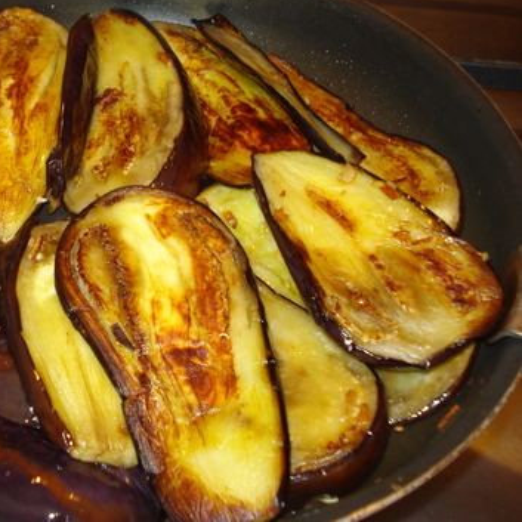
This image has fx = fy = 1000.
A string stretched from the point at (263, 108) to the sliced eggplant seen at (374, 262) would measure 10 cm.
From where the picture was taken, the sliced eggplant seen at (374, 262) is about 40 cm away.
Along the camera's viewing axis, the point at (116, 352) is 36 cm out.
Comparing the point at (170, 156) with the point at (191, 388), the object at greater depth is the point at (170, 156).
